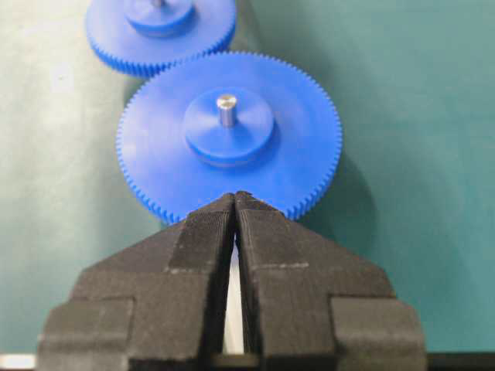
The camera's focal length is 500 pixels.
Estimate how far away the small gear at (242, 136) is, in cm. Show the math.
Physical span ~ 14.9 cm
Edge pixels: (117, 140), (341, 133)
Span in the image = sqrt((341 - 117)**2 + (140 - 133)**2) = 224 px
Depth = focal length * physical span / span in the image = 500 * 14.9 / 224 = 33.3 cm
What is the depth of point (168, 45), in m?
0.380
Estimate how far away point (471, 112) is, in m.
0.402
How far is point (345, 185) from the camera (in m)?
0.370
